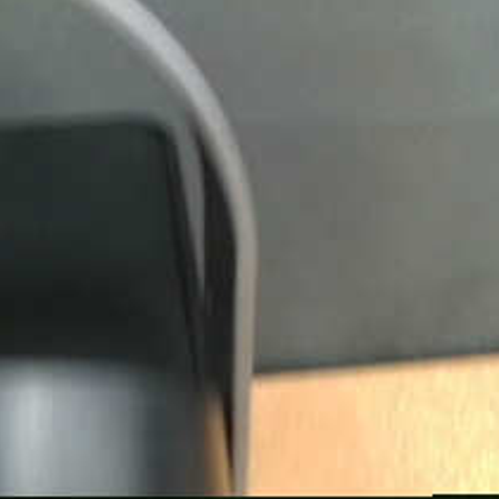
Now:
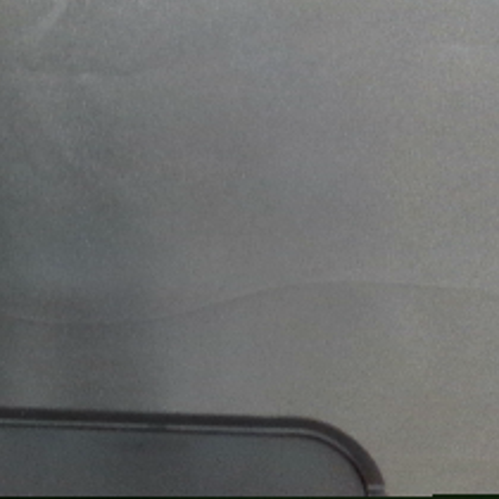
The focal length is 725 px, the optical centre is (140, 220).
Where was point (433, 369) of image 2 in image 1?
[281, 201]
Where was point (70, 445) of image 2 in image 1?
out of view
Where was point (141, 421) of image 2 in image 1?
[16, 130]
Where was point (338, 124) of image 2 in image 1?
out of view
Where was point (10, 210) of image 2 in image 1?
out of view
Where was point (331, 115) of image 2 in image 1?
out of view
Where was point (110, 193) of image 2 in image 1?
[2, 51]
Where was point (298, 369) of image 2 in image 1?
hidden
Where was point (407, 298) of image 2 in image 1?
[251, 138]
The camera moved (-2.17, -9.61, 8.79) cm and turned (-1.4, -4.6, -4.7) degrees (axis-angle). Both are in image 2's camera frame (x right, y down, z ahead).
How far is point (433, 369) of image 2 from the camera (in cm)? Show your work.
Match in image 1: (281, 201)
Lens distortion: small
With the camera's turn undone = (281, 201) rotated by (1.4, 4.6, 4.7) degrees = (344, 197)
Parallax in y = 197 - 369 = -172 px
Pixels from centre = 197 - 220 = -23 px
Depth = (focal length × move down - pixels from centre × move ahead) / parallax = (725 × (-9.61) - (-23) × 8.79) / (-172) = (-6967.25 - (-202.17)) / (-172) = -6765.08 / (-172) = 39.3 cm
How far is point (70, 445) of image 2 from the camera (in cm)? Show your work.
Match in image 1: out of view, so can't triangulate
Depth ≈ 18.5 cm
